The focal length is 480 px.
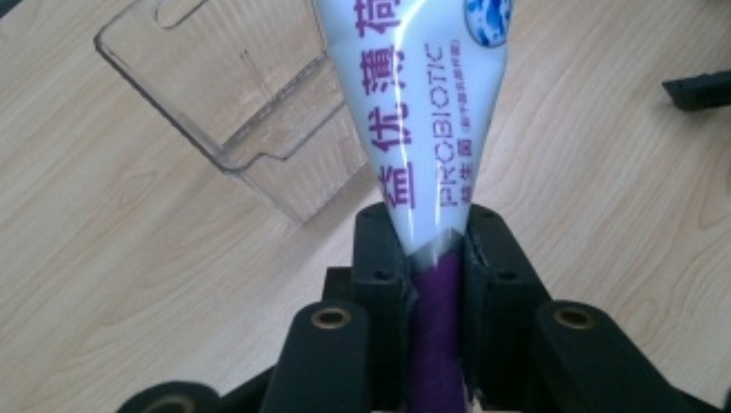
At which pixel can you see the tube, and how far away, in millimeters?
(427, 116), 81 millimeters

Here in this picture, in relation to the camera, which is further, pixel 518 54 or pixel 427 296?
pixel 518 54

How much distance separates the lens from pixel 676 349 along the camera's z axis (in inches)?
10.00

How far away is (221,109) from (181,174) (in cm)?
5.2

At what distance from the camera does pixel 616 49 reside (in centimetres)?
31.0

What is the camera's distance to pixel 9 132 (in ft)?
1.100

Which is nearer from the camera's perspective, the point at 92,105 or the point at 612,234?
the point at 612,234

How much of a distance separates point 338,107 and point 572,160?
155 mm

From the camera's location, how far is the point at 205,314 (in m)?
0.284

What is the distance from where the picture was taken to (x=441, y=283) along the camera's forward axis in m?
0.088

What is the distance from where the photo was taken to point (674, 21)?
1.025 feet

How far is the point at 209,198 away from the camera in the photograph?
1.005ft

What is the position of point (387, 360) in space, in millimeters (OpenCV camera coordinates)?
(4, 25, 79)

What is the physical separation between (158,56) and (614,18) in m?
0.282

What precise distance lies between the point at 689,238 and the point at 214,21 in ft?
0.939

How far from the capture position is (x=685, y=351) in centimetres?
25.3

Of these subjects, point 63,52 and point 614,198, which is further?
point 63,52

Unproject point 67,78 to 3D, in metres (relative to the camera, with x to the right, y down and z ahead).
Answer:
(-0.210, -0.090, 0.344)
